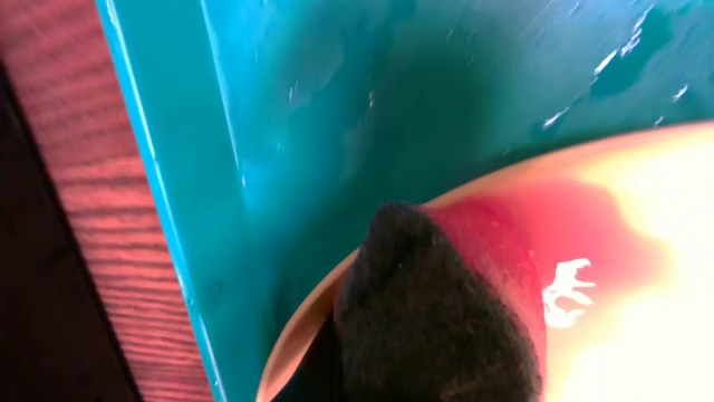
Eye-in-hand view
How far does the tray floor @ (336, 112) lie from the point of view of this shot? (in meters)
0.084 meters
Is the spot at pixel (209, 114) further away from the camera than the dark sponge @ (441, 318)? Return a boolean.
true
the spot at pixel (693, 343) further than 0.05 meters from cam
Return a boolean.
true
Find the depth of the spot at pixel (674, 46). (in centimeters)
6.8 centimeters
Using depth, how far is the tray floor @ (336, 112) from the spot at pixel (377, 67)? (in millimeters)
13 millimeters
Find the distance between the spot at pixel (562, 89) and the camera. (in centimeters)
7.4 centimeters
